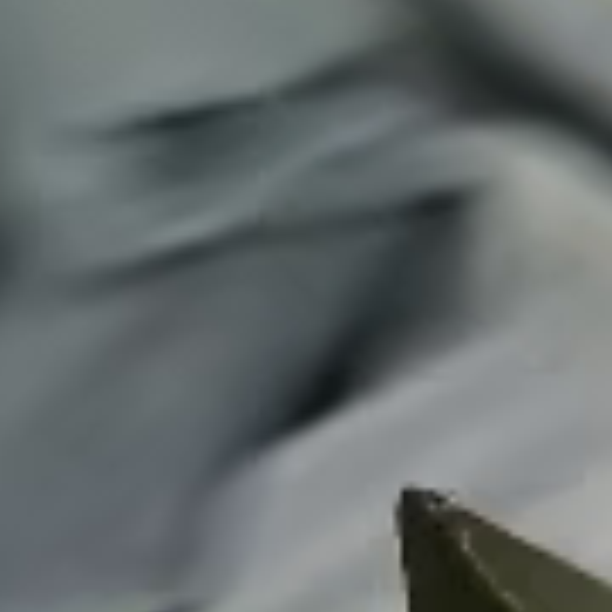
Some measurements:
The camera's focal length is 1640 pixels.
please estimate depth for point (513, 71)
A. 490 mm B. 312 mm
B. 312 mm

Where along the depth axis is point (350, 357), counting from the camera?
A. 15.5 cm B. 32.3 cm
B. 32.3 cm

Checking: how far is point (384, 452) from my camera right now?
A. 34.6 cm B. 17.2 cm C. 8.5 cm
A. 34.6 cm

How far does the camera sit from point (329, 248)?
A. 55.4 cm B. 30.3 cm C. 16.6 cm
B. 30.3 cm

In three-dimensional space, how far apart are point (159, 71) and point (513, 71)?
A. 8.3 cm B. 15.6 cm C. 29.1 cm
A. 8.3 cm

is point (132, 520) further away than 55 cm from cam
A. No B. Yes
A. No

